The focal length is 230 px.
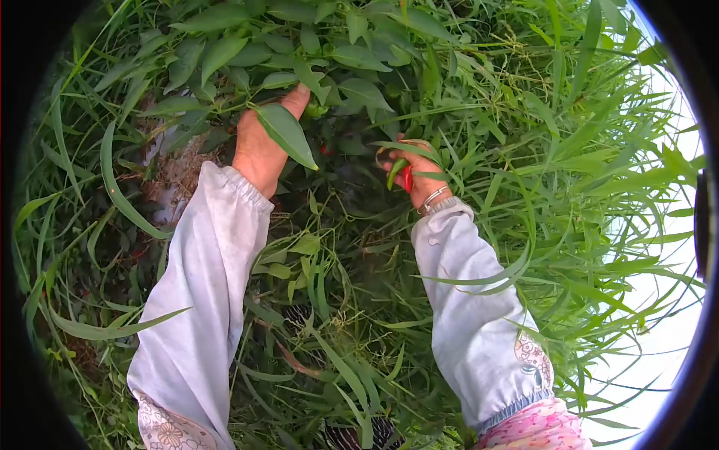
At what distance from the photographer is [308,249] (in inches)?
13.55

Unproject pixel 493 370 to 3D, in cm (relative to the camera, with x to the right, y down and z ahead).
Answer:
(12.1, 13.3, 15.3)

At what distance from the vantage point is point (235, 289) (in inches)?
6.34

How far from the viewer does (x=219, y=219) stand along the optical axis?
0.147 m

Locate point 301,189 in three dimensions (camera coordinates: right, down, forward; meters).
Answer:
(-0.126, -0.076, 0.462)

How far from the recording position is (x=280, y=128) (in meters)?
0.154

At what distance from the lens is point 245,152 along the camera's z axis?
172 mm

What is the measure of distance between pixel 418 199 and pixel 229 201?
262 mm

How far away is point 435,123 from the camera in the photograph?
0.392 meters

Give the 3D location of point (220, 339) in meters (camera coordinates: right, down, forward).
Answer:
(-0.109, 0.088, 0.136)

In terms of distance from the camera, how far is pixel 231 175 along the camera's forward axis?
6.50 inches

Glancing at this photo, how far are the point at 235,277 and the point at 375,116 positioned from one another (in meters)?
0.261

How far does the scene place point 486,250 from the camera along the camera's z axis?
0.261 meters

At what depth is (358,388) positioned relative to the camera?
184 millimetres
